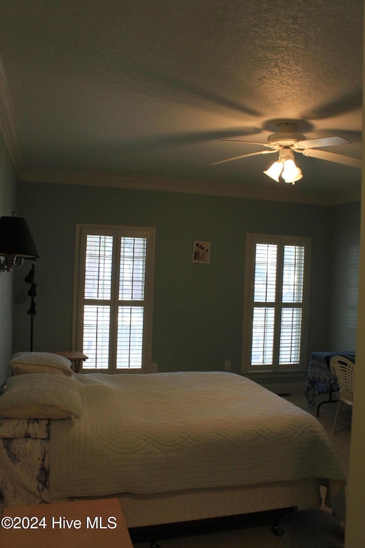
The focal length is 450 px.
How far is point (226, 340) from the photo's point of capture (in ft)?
18.5

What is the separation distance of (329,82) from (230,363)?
151 inches

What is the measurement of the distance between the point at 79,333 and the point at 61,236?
1129 mm

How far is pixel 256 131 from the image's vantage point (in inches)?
135

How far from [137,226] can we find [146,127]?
201cm

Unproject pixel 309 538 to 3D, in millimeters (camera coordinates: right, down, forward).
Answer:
(723, 1502, 2564)

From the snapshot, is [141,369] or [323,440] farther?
[141,369]

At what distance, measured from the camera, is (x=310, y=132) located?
3.42 m

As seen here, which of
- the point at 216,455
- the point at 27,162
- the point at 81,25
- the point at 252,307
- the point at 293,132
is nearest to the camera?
the point at 81,25

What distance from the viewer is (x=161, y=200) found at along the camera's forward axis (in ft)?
17.8

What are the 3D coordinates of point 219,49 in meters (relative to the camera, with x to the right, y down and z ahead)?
(0.18, -1.09, 2.18)

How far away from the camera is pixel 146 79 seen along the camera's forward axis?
2562 mm

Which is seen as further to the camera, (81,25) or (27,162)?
(27,162)

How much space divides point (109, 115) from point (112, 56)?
896 millimetres

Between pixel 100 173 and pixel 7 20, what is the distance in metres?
3.10

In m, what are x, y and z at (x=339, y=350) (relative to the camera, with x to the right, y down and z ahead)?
(2.03, 0.99, 5.84)

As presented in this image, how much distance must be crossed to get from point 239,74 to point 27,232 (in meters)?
1.60

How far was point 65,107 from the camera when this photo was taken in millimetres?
3068

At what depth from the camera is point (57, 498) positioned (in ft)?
7.33

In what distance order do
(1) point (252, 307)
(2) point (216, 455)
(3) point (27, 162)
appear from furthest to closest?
(1) point (252, 307) > (3) point (27, 162) > (2) point (216, 455)

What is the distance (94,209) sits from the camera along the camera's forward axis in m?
5.22

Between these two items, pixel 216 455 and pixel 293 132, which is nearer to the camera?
pixel 216 455

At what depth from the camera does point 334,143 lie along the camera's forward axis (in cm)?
287
